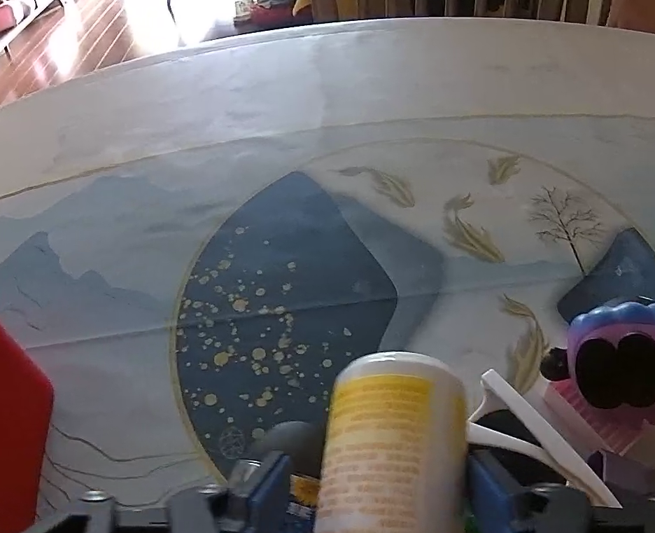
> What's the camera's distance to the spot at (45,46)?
~289.2cm.
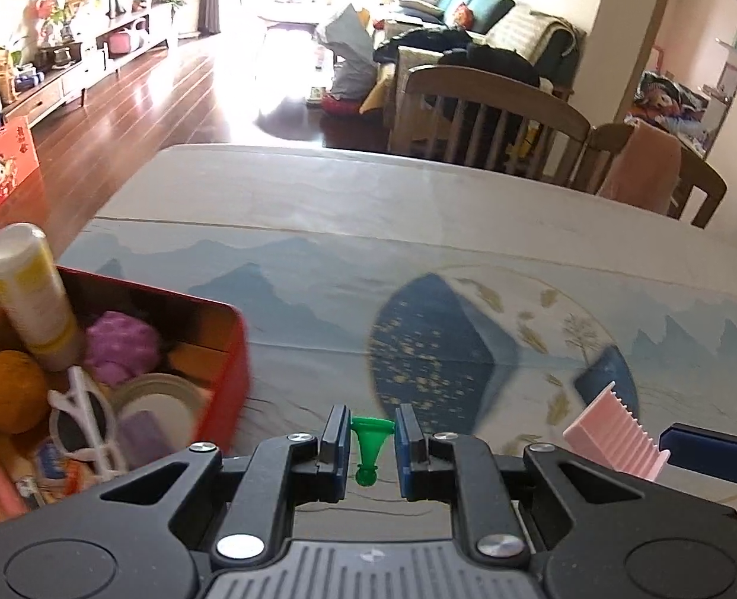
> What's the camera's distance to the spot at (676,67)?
~345.5cm.
